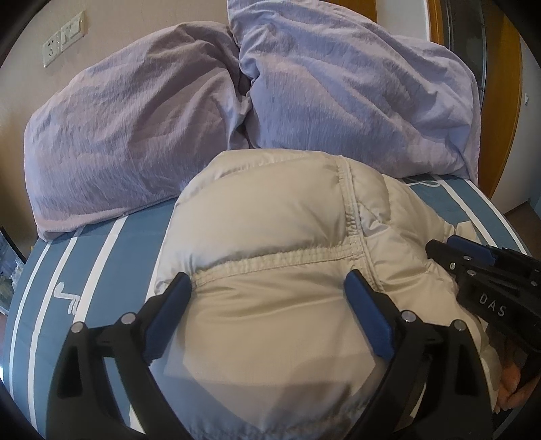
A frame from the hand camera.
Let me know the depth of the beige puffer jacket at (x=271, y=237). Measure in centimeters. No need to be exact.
It's roughly 11 cm from the lens.
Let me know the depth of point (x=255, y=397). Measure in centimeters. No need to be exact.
It's roughly 7 cm from the lens.
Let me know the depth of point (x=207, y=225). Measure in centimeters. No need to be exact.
It's roughly 12 cm from the lens.
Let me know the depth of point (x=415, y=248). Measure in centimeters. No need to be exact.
It's roughly 12 cm from the lens.
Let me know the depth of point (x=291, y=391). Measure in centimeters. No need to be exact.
It's roughly 7 cm from the lens.
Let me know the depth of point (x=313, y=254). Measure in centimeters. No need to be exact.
It's roughly 12 cm from the lens.
